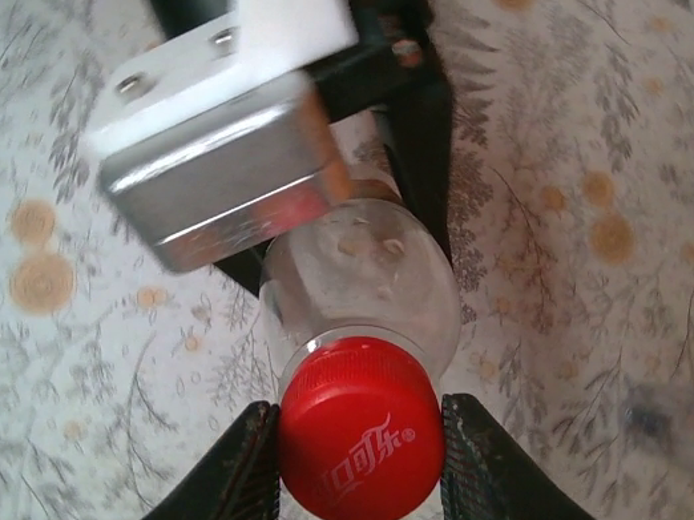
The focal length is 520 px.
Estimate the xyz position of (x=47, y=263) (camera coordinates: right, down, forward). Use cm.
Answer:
(-19.4, 0.3, 33.4)

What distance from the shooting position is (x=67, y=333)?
330 millimetres

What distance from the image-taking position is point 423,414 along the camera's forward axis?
8.8cm

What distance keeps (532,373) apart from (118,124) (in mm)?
348

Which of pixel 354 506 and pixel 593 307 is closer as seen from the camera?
pixel 354 506

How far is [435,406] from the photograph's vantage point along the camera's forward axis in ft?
0.298

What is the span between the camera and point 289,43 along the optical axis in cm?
8.6

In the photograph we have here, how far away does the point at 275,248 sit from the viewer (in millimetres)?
150

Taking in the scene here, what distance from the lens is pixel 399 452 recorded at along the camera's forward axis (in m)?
0.088

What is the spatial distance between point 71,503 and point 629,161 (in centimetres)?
46.3

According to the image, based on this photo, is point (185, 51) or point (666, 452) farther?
point (666, 452)

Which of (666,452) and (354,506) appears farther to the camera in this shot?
(666,452)

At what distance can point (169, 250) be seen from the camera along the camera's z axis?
0.310 feet

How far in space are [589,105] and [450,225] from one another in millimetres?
156

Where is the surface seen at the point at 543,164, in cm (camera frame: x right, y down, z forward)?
(15.0, -7.3, 39.4)

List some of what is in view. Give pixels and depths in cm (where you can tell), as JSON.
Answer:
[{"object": "red cap", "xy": [359, 451], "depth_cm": 8.9}, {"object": "clear bottle", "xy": [359, 278]}]

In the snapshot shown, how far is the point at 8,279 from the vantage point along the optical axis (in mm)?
329
